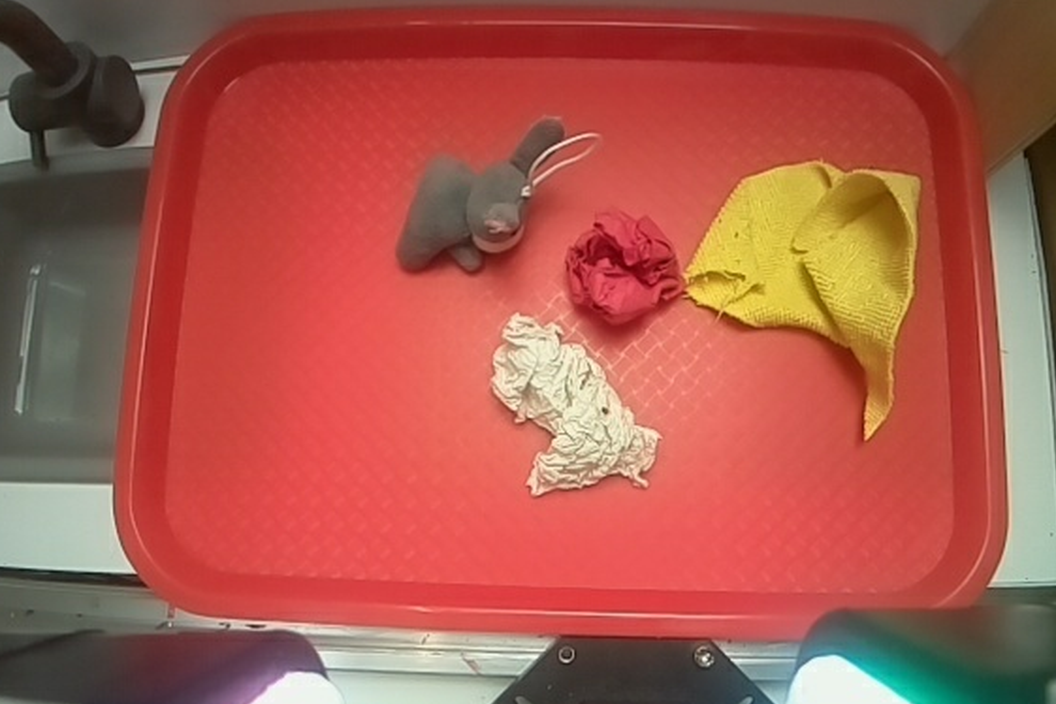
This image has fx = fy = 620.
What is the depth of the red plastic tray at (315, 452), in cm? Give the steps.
Physical span ≈ 41.4 cm
Edges: (134, 311), (994, 333)
Apparent span = √((994 - 134)² + (333 - 311)²) = 860 px
Depth = focal length × physical span / apparent span = 620 × 41.4 / 860 = 29.8 cm
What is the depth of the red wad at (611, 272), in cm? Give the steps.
Physical span ≈ 5.0 cm
Edges: (569, 298), (665, 240)
Apparent span = √((665 - 569)² + (298 - 240)²) = 112 px
Depth = focal length × physical span / apparent span = 620 × 5.0 / 112 = 27.7 cm
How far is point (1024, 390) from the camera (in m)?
0.30
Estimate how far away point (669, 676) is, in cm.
26.3
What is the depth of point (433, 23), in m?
0.31
